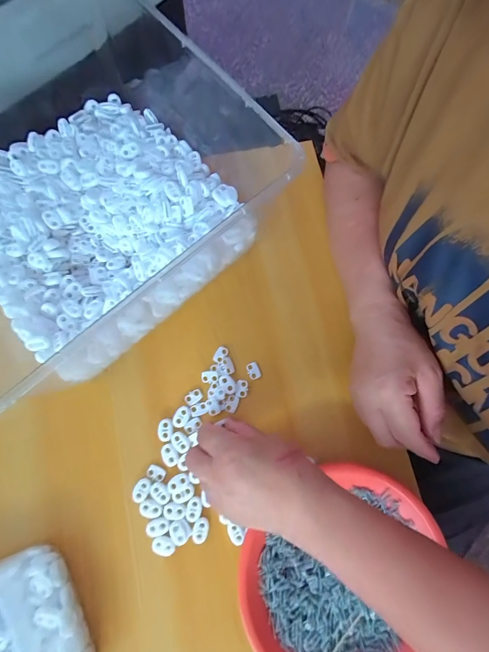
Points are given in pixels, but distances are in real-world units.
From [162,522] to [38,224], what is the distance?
336mm

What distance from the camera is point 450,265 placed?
227mm

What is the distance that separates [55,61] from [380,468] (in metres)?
0.97

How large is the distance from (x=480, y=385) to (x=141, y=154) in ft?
1.32

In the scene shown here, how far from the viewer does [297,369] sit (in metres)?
0.35

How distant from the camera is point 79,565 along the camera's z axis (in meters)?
0.32

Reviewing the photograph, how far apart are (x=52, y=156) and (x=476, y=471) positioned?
0.64 meters

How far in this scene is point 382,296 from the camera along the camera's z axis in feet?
0.94

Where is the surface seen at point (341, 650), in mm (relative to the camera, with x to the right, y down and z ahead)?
(88, 295, 275)

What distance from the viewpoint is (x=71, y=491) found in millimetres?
344

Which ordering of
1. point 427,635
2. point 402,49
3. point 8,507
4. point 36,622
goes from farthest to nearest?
point 8,507 → point 36,622 → point 402,49 → point 427,635

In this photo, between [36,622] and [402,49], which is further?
[36,622]

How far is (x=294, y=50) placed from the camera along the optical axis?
119.2cm

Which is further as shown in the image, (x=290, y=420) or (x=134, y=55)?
(x=134, y=55)

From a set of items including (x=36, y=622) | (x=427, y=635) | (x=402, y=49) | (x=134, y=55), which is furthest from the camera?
(x=134, y=55)

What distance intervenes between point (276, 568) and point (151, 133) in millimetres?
480

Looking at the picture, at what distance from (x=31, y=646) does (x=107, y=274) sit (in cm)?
34.5

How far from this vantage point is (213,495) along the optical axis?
0.25 m

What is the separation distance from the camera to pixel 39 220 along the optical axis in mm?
328

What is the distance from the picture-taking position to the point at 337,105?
108.6cm

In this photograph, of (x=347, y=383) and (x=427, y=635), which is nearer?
(x=427, y=635)

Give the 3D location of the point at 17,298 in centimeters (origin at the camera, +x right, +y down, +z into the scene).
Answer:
(-23.3, -2.8, 30.9)

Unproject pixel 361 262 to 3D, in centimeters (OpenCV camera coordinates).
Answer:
(11.7, -6.3, 30.2)
